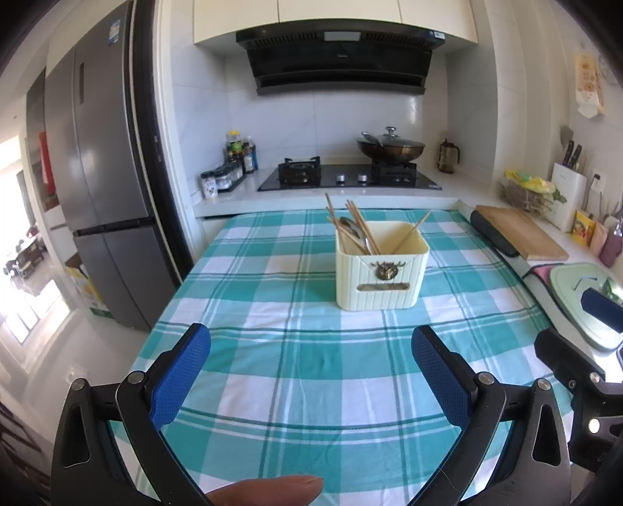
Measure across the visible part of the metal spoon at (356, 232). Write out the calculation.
True size ~ 8.3 cm
Opposite edges: (343, 217), (371, 248)
Size in the image = sqrt((371 - 343)**2 + (248 - 217)**2) = 42 px
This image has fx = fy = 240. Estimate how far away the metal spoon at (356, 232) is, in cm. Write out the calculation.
Distance = focal length * true size / size in the image = 240 * 8.3 / 42 = 47.4 cm
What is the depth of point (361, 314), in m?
0.43
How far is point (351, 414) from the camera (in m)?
0.28
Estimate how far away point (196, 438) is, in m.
0.24
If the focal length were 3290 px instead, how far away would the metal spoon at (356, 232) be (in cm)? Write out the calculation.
Distance = focal length * true size / size in the image = 3290 * 8.3 / 42 = 650.2 cm
